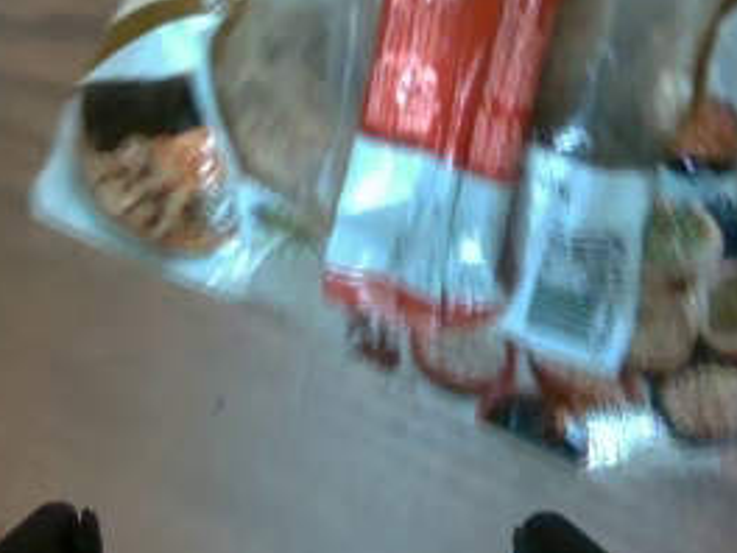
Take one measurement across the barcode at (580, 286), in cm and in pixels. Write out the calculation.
Real size: about 1.4 cm
Edge pixels: (537, 278), (619, 294)
Size in the image = sqrt((619 - 537)^2 + (294 - 278)^2) = 84 px
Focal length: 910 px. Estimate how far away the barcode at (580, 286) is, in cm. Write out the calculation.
Distance from the camera = focal length * real size / size in the image = 910 * 1.4 / 84 = 15.2 cm
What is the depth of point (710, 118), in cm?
15.0
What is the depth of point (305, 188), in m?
0.176
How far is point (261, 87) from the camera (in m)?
0.176
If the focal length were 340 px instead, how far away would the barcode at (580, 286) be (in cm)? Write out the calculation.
Distance from the camera = focal length * real size / size in the image = 340 * 1.4 / 84 = 5.7 cm
